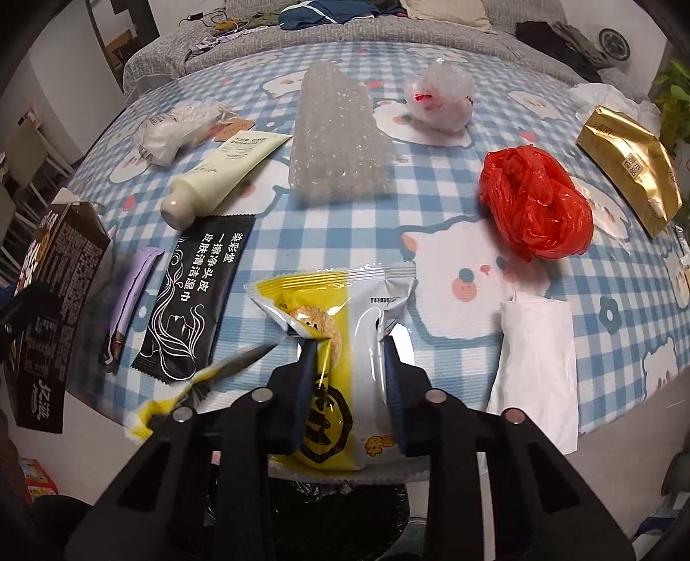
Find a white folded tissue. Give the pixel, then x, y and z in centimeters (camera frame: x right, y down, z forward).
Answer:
[539,367], at (9.8, 4.5, 10.9)

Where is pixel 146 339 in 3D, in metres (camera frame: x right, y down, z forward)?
(-0.133, 0.038, 0.132)

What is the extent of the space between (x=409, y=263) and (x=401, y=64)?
1.088ft

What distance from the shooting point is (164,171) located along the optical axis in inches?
8.04

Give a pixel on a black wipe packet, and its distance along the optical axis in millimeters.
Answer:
(199, 298), 142 millimeters

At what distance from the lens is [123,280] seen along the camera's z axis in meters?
0.143

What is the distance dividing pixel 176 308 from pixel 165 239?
0.066m

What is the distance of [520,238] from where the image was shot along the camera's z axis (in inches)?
4.93

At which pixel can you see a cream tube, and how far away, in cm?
[220, 173], 15.9 cm

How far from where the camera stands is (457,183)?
174 mm

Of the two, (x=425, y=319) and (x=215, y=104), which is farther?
(x=215, y=104)

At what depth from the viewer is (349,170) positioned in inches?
6.02

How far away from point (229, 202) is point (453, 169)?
0.170 metres

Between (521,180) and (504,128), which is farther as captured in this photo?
(504,128)

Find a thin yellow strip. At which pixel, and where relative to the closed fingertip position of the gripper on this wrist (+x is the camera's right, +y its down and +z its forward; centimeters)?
(207,380), offset (-8.0, 1.8, -0.6)

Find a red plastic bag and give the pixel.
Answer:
(535, 203)

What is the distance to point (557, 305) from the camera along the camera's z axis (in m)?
0.125

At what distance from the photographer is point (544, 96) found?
26.6cm

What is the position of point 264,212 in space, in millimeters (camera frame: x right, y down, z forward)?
(-59, -46, 169)

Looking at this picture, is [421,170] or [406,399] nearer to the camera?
[406,399]

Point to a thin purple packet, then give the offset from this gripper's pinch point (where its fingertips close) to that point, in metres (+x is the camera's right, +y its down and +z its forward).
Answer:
(130, 302), offset (-0.158, -0.021, 0.009)

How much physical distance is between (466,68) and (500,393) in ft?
1.430

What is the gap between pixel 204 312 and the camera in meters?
0.138
